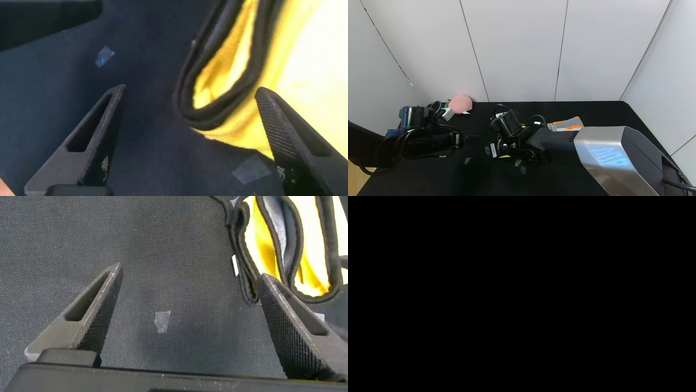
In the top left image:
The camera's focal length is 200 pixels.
the point at column 159, row 138 depth: 208 mm
3D distance between the point at column 159, row 138 and the yellow towel at column 312, row 51: 160 mm
point-to-point distance the point at column 41, row 0–the point at column 174, row 131: 150 mm
nearer of the point at column 299, row 56 and the point at column 174, row 131: The point at column 299, row 56
estimated 3D distance, the point at column 299, row 56 to the point at column 211, row 112: 88 mm
range delta the point at column 211, row 112 minus the point at column 41, row 0: 76 mm
range the point at column 183, row 9 to the point at column 256, row 124: 139 mm
